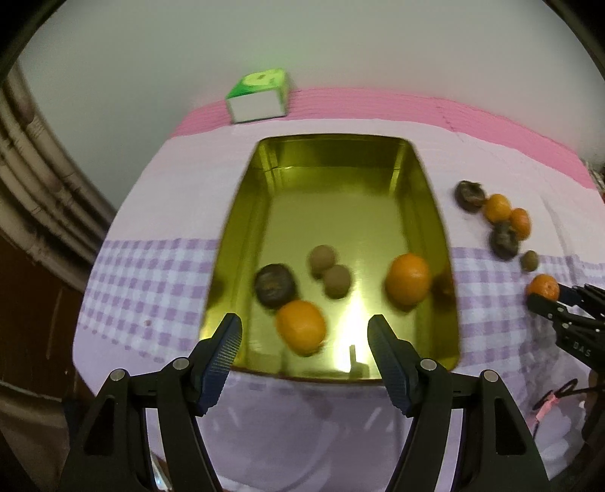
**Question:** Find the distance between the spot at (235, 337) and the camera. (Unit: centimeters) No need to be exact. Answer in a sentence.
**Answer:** In this image, the depth of the spot at (235, 337) is roughly 10 centimeters.

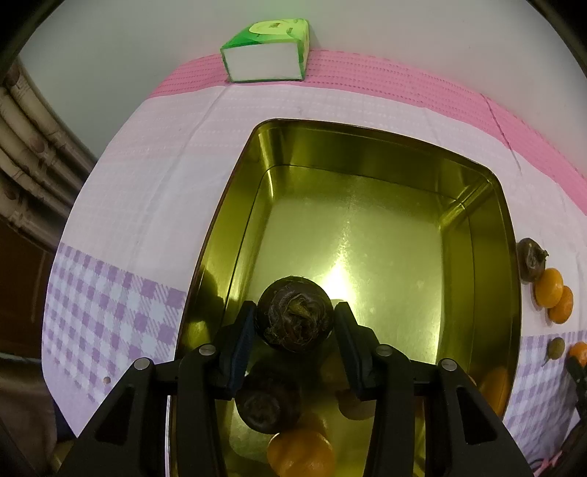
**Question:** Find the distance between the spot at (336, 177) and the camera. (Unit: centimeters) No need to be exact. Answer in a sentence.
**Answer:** In this image, the depth of the spot at (336, 177) is roughly 16 centimeters.

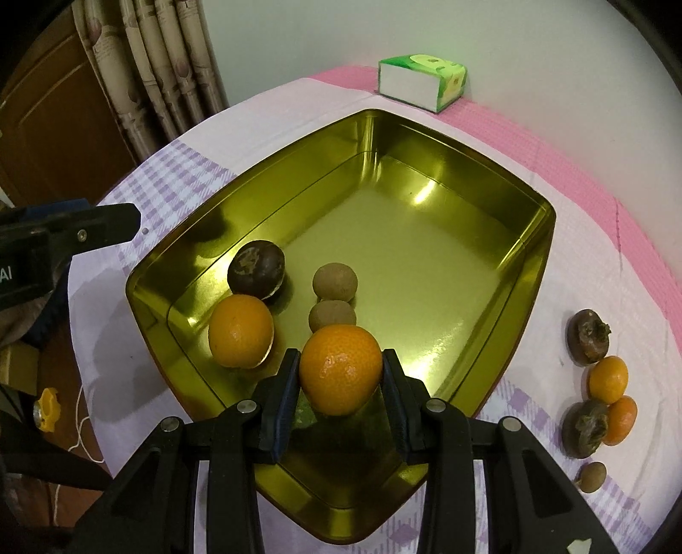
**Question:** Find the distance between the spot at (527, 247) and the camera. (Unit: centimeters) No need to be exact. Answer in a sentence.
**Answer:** In this image, the depth of the spot at (527, 247) is roughly 16 centimeters.

